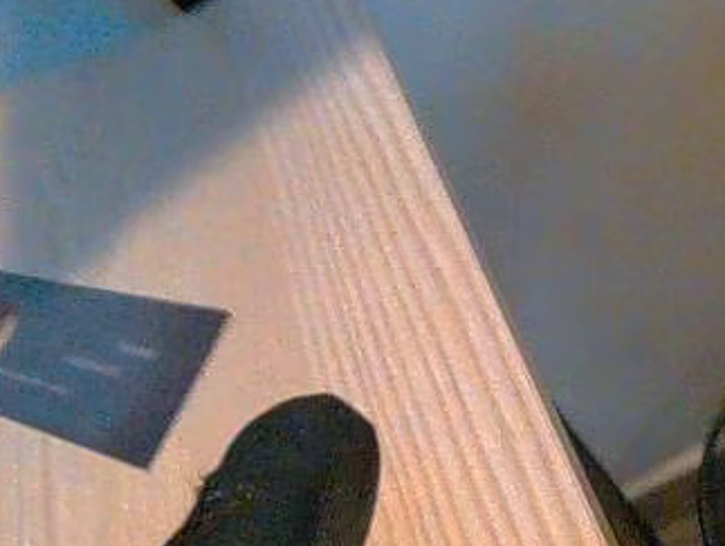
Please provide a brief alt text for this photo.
Dark card on a pale wooden surface, partly in shadow
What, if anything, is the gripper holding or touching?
The gripper does not appear to be holding anything.
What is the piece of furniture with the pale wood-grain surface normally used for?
It is normally used as a flat surface on which to place objects or carry out work.
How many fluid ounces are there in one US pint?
16 US fluid ounces
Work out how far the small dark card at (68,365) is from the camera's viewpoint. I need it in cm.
26.7
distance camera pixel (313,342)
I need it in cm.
22.6
